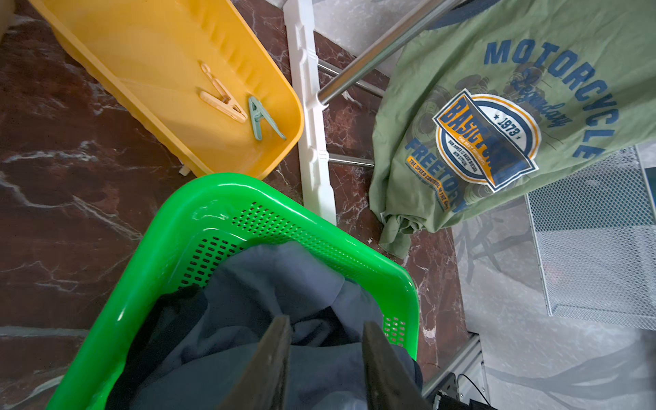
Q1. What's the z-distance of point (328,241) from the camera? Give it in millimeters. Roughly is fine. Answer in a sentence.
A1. Its depth is about 285 mm.

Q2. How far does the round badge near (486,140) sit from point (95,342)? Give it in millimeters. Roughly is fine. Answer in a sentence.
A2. That's roughly 508 mm.

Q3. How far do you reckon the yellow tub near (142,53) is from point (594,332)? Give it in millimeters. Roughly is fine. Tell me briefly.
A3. About 1001 mm.

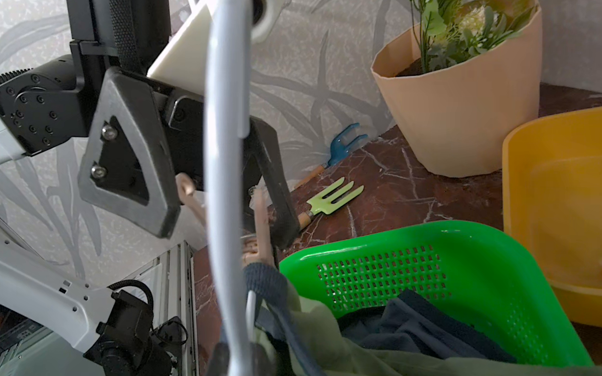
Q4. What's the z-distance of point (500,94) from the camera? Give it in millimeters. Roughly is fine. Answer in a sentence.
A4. Its depth is about 448 mm.

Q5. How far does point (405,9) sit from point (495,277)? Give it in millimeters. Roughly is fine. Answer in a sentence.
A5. That's roughly 551 mm.

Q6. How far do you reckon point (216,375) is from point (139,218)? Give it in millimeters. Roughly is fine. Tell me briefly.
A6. About 80 mm.

